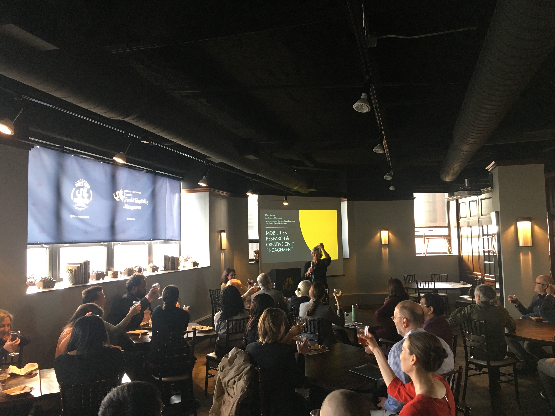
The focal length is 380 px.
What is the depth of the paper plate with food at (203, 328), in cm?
499.2
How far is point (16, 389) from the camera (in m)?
2.705
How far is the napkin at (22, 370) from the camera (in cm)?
316.6
